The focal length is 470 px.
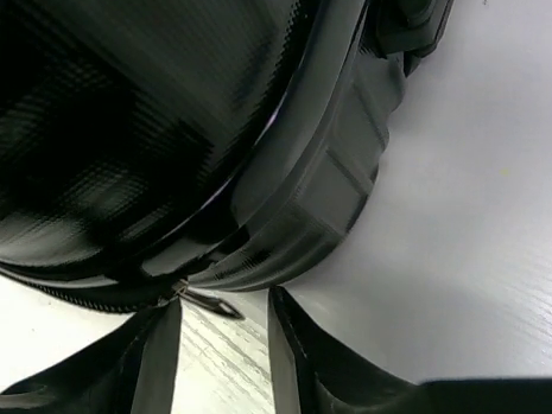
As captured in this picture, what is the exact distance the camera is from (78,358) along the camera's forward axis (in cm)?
8.6

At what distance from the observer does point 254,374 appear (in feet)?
0.67

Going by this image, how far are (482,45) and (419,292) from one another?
0.357ft

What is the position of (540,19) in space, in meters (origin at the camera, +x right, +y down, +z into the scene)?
(0.107, -0.076, 0.202)

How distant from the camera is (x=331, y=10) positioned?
10.0 centimetres

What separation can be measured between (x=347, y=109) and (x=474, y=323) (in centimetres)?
9.6

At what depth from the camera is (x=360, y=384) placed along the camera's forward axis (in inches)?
2.91

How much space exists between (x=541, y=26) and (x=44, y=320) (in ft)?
0.95

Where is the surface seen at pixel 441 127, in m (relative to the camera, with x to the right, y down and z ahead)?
(0.069, -0.033, 0.204)

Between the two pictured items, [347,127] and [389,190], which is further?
[389,190]

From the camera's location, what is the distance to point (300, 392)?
0.256 ft

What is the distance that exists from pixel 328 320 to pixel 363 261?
0.03 m

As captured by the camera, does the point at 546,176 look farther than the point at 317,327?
Yes

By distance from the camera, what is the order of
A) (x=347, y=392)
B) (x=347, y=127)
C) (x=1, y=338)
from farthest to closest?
(x=1, y=338) > (x=347, y=127) > (x=347, y=392)

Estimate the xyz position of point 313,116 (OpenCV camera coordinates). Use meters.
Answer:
(0.008, -0.020, 0.106)

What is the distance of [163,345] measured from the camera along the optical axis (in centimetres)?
11.7

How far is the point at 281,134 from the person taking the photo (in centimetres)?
10.4

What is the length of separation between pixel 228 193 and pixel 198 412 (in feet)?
0.47

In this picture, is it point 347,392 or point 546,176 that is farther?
point 546,176

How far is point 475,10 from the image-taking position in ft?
0.70

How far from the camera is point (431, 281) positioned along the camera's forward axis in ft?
0.61

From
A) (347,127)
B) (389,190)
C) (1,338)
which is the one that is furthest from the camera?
(1,338)

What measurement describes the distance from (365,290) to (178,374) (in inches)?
3.87
